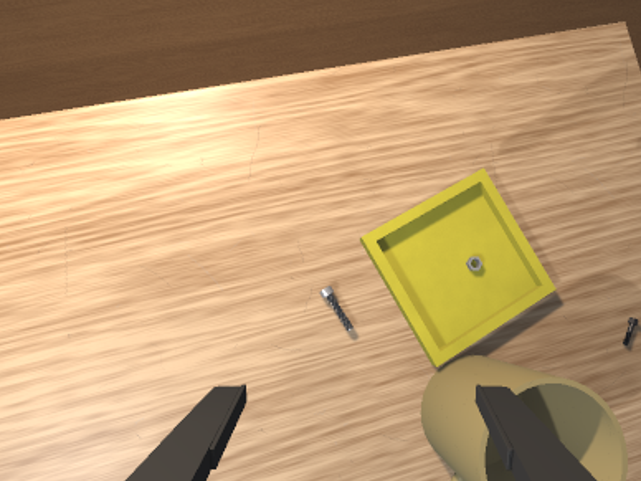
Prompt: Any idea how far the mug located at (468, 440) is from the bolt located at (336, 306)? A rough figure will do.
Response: 12 cm

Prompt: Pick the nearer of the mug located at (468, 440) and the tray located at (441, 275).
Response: the mug

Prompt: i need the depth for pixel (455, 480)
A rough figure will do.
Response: 28 cm

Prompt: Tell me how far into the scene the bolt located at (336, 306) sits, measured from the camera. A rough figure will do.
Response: 31 cm

